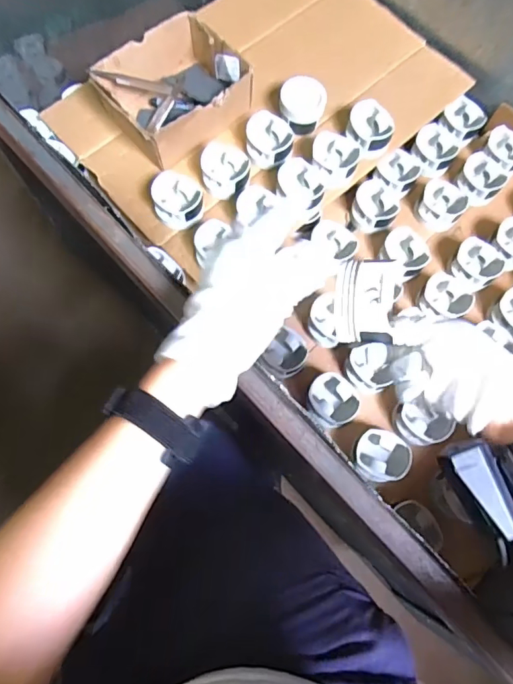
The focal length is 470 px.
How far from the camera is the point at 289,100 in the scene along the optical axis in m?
0.771

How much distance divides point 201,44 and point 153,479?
0.768 m

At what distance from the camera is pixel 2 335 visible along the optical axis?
112.9 cm

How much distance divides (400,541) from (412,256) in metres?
0.533

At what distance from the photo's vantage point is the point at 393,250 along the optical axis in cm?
79.2

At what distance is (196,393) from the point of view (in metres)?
0.322

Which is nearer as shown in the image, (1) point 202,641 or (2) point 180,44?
(1) point 202,641

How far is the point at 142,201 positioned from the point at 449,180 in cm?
53.8

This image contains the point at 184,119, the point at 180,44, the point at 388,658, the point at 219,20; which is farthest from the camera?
the point at 219,20

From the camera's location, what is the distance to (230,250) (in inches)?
13.20

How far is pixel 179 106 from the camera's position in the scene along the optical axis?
77.8 cm

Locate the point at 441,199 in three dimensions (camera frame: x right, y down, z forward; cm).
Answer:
(31.7, -24.5, 81.2)

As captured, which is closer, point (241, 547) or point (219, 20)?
point (241, 547)

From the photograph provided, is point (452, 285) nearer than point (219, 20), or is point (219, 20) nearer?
point (452, 285)

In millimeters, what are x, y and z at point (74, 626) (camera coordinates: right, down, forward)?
(-104, 162, 270)

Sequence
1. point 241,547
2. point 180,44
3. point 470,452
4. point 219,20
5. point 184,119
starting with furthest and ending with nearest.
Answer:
point 219,20 → point 180,44 → point 184,119 → point 241,547 → point 470,452

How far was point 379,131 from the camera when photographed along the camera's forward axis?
2.544 feet

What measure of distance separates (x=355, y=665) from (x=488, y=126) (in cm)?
88.7

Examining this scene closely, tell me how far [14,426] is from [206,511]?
79.3cm

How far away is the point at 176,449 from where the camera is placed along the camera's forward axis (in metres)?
0.307

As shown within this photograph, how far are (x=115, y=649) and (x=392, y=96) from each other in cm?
91.6

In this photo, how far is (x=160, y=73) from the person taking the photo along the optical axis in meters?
0.805

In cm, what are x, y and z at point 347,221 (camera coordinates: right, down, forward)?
(15.8, -21.0, 82.2)
